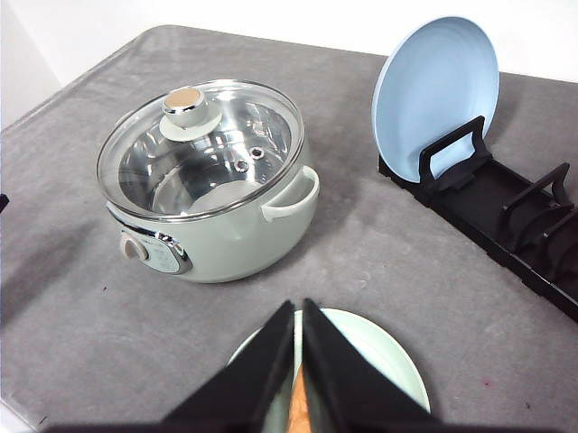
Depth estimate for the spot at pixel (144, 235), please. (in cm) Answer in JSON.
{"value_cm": 41.9}
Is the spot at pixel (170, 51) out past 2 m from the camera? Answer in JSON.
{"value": false}
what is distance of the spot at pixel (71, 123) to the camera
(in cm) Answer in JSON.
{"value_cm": 78.4}
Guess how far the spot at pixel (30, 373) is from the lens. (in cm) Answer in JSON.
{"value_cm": 46.1}
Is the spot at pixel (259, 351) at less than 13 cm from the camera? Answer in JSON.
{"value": true}
